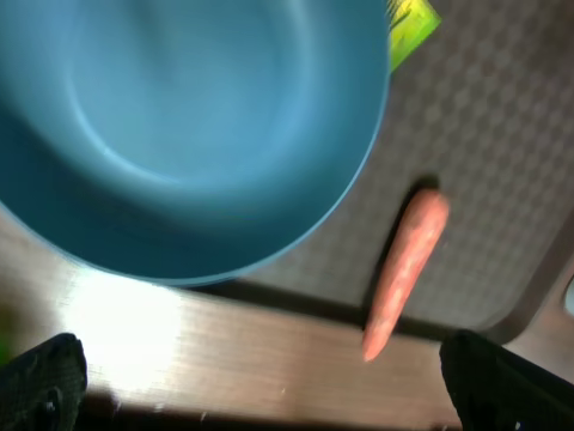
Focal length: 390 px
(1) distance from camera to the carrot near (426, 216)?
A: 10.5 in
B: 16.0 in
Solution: A
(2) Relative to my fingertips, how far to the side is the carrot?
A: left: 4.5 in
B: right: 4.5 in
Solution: B
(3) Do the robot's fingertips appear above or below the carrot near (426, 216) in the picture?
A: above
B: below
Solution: B
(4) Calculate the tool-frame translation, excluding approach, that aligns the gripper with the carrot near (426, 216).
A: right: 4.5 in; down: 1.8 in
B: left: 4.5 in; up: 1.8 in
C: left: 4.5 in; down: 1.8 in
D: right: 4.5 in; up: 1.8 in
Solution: A
